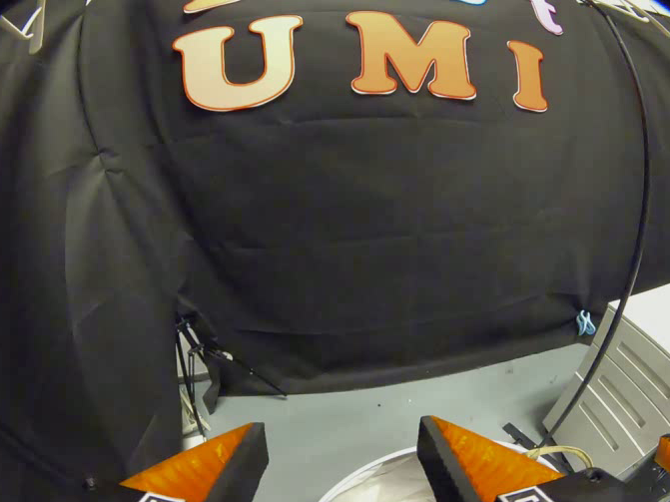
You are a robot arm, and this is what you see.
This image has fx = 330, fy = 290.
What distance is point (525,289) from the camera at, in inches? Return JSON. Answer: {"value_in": 35.8}
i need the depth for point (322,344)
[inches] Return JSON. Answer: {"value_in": 37.8}
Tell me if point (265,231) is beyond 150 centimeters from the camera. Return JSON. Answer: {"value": false}
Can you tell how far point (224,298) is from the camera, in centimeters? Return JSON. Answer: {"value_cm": 88.0}
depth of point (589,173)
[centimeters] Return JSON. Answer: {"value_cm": 69.9}
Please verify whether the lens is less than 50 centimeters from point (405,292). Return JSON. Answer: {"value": false}
